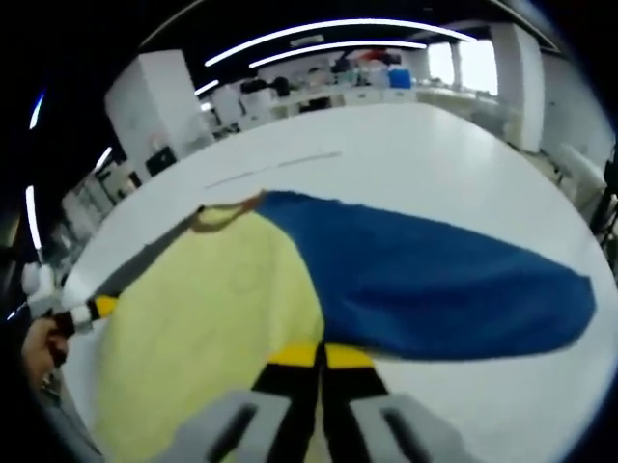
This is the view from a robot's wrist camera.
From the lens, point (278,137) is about 53 centimetres away.
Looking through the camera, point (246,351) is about 13 centimetres away.
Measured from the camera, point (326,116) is 63 centimetres away.
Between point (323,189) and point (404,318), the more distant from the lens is point (323,189).
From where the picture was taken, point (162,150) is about 171 centimetres away.
